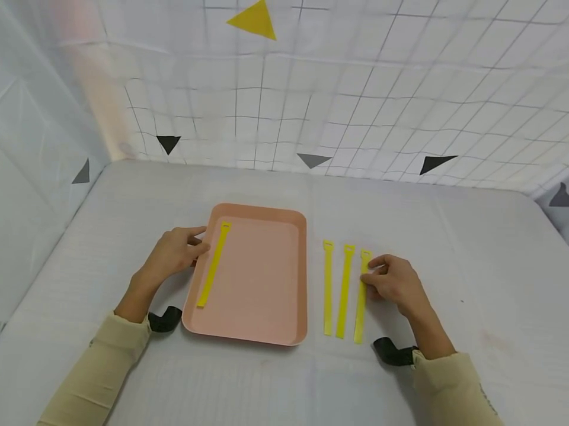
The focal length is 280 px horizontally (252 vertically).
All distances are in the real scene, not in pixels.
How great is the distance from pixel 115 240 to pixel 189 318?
8.44 inches

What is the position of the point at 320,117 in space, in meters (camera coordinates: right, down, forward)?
(0.066, -0.201, 0.551)

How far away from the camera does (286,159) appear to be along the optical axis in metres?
0.648

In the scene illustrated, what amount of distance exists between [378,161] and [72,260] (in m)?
0.652

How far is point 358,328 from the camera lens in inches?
18.59

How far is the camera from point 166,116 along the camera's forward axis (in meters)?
0.523

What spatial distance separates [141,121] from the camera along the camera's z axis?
1.812 feet

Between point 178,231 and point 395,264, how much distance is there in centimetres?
35.2

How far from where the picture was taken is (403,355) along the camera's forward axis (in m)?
0.413

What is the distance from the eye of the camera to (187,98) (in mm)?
489

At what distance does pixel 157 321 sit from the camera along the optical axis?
0.379m

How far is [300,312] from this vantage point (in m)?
0.455

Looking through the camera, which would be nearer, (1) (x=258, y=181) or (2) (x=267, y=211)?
(2) (x=267, y=211)

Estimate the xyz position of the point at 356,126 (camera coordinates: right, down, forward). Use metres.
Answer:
(0.137, -0.186, 0.575)

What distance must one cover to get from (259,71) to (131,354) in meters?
0.503

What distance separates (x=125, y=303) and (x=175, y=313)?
0.275 ft

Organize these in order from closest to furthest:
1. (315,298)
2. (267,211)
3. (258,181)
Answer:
(315,298) < (267,211) < (258,181)

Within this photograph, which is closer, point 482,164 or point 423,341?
point 423,341

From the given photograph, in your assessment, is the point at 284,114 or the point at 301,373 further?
the point at 284,114

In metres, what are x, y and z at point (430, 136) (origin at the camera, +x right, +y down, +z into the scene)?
(0.286, -0.167, 0.611)

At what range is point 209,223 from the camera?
1.682 ft

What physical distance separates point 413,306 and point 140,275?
377mm

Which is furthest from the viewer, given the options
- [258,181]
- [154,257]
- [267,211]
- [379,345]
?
[258,181]
